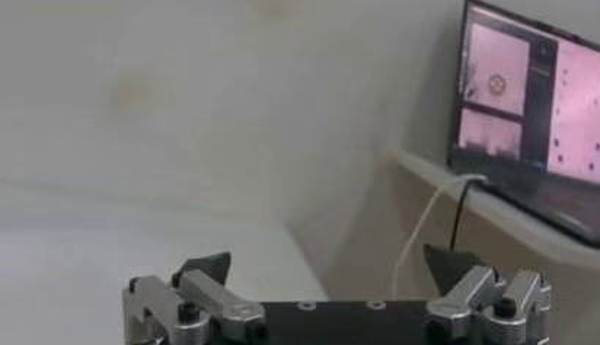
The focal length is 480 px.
Q1. Estimate the camera's range to the surface at (523,181).
(A) 0.65 m
(B) 0.34 m
A1. (A) 0.65 m

Q2. closer one? the surface at (412,181) / the surface at (577,286)
(A) the surface at (577,286)
(B) the surface at (412,181)
A2. (B) the surface at (412,181)

Q3. For the surface at (409,133) and the surface at (88,256), which is farther from the camera?
(A) the surface at (88,256)
(B) the surface at (409,133)
A3. (B) the surface at (409,133)

Q4. Tell me the distance from the viewpoint to the surface at (143,40).
(A) 1.20 m
(B) 2.30 m
(C) 0.33 m
(D) 0.63 m
A4. (D) 0.63 m

Q5. Give me the range from the camera to the surface at (89,271).
(A) 1.16 m
(B) 0.73 m
(C) 0.46 m
(D) 0.29 m
A5. (C) 0.46 m

